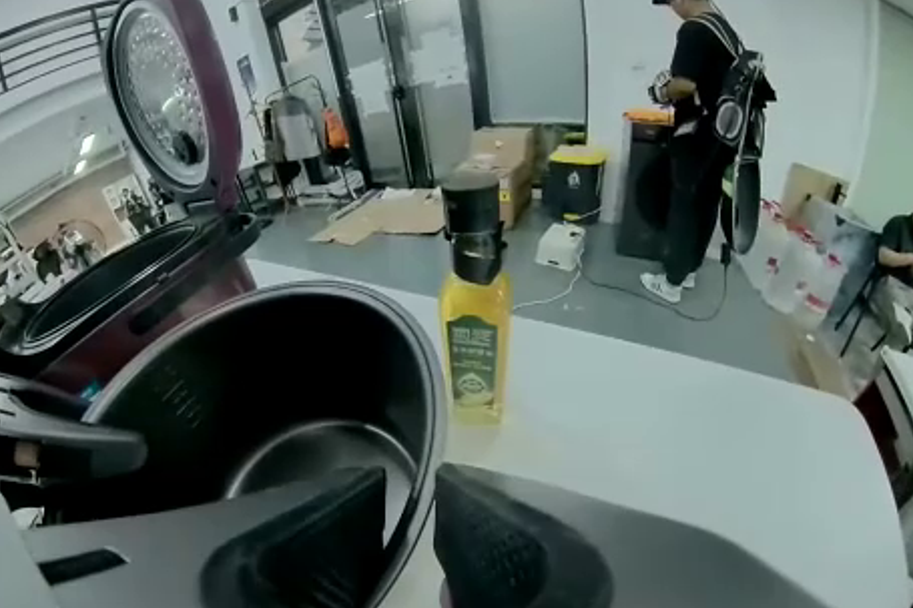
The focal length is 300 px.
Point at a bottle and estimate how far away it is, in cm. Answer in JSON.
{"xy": [478, 289], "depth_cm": 18.2}
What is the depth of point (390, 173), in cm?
336.6
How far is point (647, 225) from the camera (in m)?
1.565
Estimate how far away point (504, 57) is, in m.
2.105
